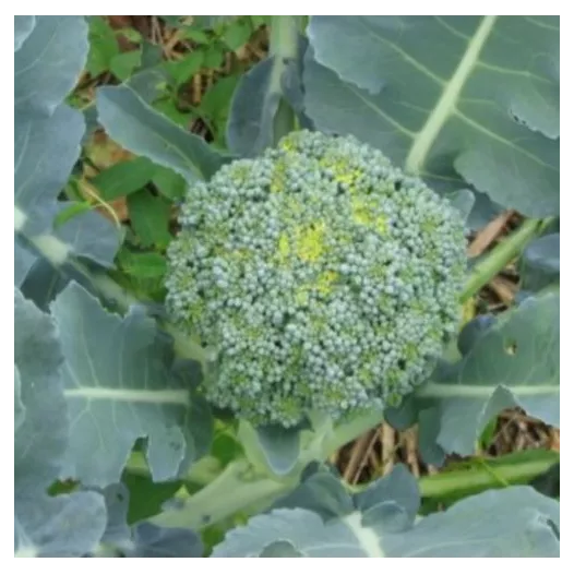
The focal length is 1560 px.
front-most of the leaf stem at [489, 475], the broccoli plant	The broccoli plant.
